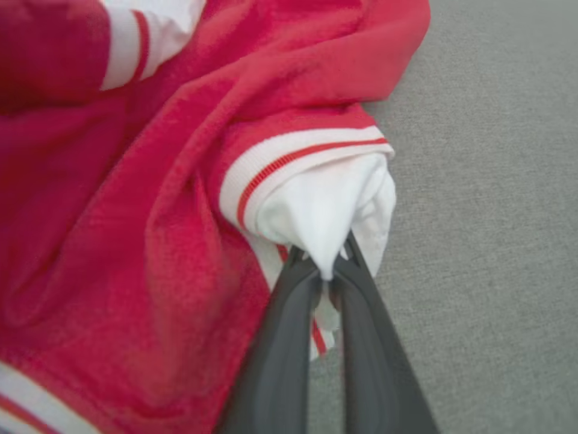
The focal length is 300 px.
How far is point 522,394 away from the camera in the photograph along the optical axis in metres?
0.135

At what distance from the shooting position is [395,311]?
13.7 cm

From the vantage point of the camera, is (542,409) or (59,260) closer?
(59,260)

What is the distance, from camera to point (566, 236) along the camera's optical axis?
168mm

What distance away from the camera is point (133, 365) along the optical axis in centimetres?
11.0

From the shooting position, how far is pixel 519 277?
6.03 inches

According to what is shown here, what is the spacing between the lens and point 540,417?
0.437 ft

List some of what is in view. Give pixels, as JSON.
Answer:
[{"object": "crumpled red-and-white striped-cuff garment", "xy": [173, 199]}]

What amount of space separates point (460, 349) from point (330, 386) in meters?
0.067

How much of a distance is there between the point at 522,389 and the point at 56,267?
0.697 feet

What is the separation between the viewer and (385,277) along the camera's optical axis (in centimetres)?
14.2

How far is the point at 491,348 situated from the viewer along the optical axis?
5.46 inches

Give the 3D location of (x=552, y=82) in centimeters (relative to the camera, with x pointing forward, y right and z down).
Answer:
(23.2, 23.5, -12.0)

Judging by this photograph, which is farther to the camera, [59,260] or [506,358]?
[506,358]

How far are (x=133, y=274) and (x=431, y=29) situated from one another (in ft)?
0.907

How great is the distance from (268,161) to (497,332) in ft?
0.471

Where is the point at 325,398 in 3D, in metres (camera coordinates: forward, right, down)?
(0.121, 0.015, 0.074)
